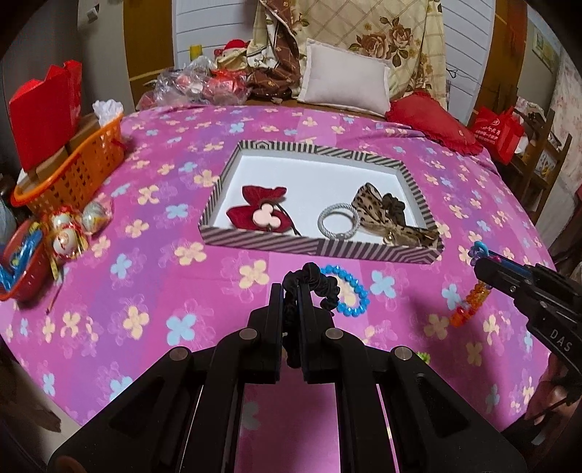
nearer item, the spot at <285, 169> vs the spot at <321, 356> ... the spot at <321, 356>
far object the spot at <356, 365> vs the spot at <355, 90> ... the spot at <355, 90>
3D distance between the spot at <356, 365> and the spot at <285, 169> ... 38 cm
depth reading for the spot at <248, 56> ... 73 cm
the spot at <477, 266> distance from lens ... 12 cm
